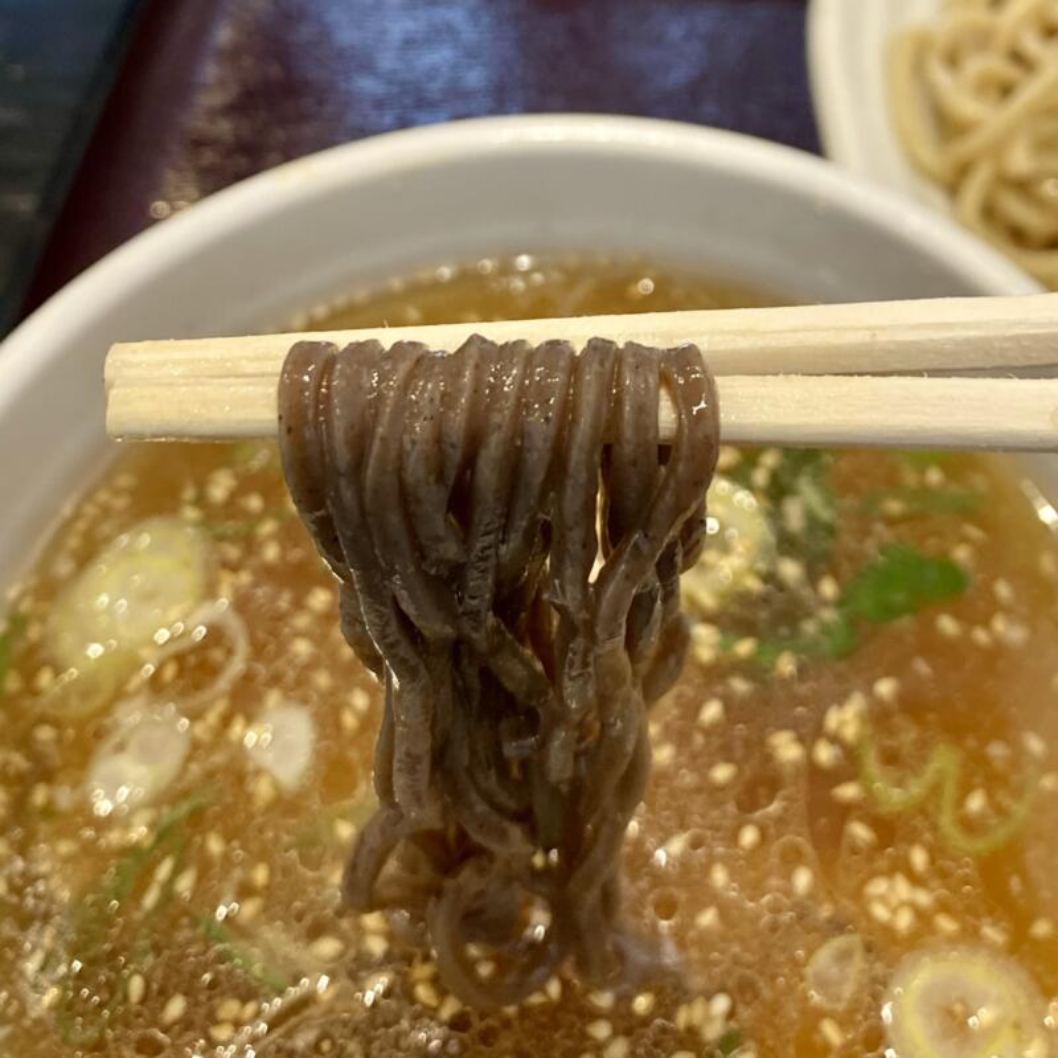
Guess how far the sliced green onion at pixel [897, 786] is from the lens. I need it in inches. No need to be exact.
About 10 in
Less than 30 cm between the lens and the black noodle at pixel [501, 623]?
Yep
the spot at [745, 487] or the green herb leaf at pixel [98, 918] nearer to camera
The green herb leaf at pixel [98, 918]
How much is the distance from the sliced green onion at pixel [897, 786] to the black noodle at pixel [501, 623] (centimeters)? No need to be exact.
About 8 cm
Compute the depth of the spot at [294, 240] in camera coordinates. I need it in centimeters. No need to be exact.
About 28 cm
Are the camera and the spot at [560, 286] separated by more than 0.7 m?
Nope
